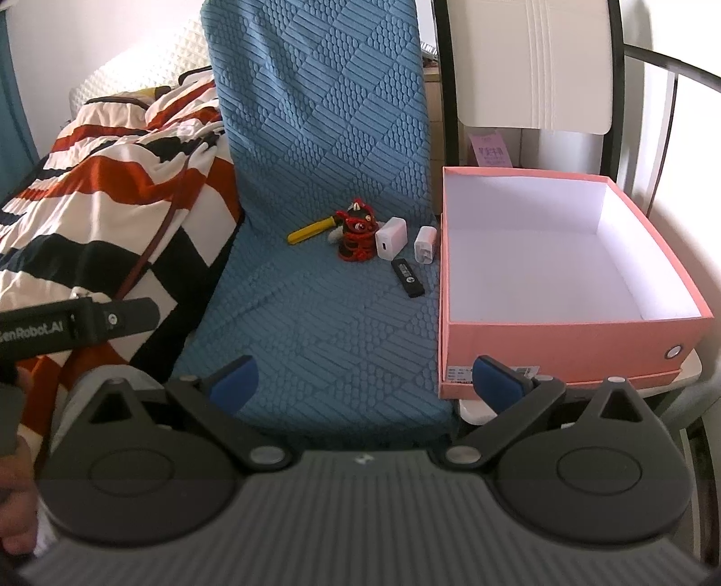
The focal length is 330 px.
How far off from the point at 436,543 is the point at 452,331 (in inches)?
9.30

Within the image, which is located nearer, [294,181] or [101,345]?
[101,345]

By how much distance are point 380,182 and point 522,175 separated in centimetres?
24.9

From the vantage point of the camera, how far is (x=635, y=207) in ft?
1.21

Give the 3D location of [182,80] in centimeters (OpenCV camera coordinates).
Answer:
(-83.9, -88.0, 116.2)

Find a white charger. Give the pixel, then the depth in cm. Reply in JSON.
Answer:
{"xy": [391, 238], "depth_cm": 51.8}

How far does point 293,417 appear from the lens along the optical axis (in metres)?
0.35

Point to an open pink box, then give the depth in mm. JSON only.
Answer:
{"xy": [563, 350], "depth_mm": 251}

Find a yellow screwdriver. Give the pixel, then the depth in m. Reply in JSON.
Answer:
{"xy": [311, 231], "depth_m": 0.614}

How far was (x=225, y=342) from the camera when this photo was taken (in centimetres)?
44.3

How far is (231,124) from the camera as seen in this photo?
525mm

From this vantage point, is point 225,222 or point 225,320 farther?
point 225,222

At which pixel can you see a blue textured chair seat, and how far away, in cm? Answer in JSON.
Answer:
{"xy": [315, 325], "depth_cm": 45.5}

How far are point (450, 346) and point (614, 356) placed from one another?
6.72 inches

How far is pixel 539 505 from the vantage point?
0.04 m

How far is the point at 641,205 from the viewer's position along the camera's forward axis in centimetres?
47.9

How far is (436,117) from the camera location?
51.8cm

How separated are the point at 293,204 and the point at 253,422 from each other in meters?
0.40

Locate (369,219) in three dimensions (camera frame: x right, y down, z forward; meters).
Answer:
(0.007, -0.084, 0.519)

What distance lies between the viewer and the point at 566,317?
392 millimetres

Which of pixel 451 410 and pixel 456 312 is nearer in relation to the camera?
pixel 451 410
